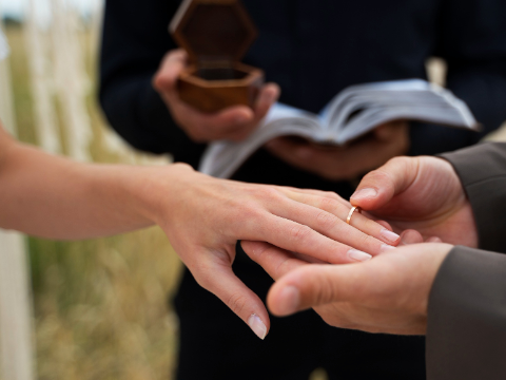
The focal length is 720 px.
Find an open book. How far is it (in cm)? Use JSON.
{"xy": [345, 119], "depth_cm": 75.9}
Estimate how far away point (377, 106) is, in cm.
73.2
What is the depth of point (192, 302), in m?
0.810
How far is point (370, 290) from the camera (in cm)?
43.9
